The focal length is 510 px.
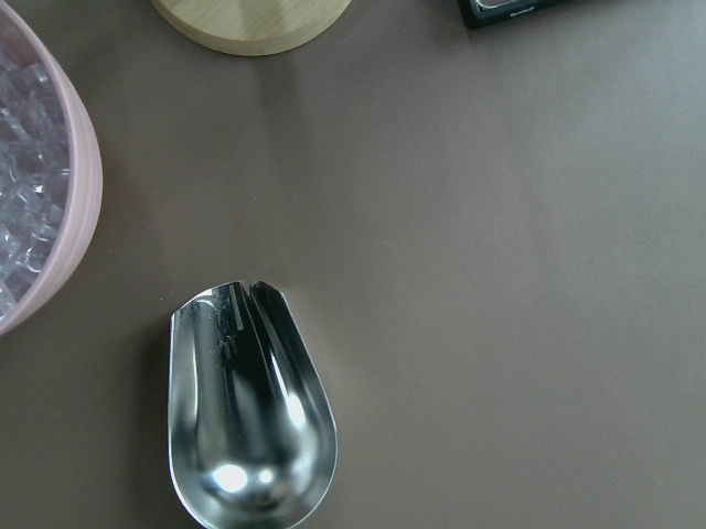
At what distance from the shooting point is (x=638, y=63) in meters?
0.336

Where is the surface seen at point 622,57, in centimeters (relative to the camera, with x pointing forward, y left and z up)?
(33.5, -17.7, 13.5)

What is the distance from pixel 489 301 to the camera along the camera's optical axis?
1.097ft

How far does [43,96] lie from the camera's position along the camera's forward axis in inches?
10.87

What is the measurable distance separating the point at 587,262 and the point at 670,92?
0.126 metres

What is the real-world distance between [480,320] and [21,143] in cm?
29.0

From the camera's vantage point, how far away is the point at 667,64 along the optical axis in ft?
1.102

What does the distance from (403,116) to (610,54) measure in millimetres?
143

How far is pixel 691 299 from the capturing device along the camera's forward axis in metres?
0.337

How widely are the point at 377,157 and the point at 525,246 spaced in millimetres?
113

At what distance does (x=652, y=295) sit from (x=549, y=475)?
0.448 feet

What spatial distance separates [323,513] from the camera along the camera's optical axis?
1.093 ft

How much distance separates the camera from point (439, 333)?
1.096 ft

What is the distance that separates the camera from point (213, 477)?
0.986 feet

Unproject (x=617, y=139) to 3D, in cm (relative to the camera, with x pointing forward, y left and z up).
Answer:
(33.6, -17.3, 8.1)

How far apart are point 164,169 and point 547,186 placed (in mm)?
250

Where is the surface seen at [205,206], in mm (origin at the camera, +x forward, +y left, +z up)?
(331, 96, 37)

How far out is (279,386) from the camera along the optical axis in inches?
12.11
